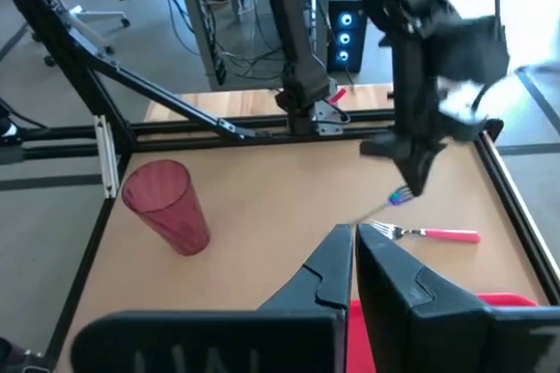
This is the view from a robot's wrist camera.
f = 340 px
Q1. What's the camera depth reading for the cup at pixel 159,196?
[a] 2366 millimetres
[b] 1101 millimetres
[c] 238 millimetres
[d] 512 millimetres
A1. [d]

Q2. is the cup at pixel 159,196 thinner than 64 millimetres across
[a] Yes
[b] No
A2. [b]

Q3. How long is the cup at pixel 159,196 in actual size?
[a] 79 millimetres
[b] 159 millimetres
[c] 634 millimetres
[d] 317 millimetres
A3. [b]

